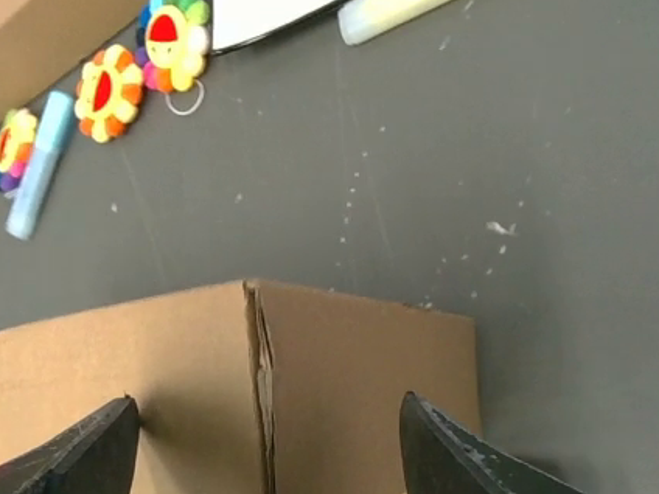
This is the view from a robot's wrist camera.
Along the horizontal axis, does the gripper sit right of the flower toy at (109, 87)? Yes
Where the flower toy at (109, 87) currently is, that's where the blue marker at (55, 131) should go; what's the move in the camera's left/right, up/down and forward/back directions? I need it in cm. right: 5.2, up: 1.9, back: 3.6
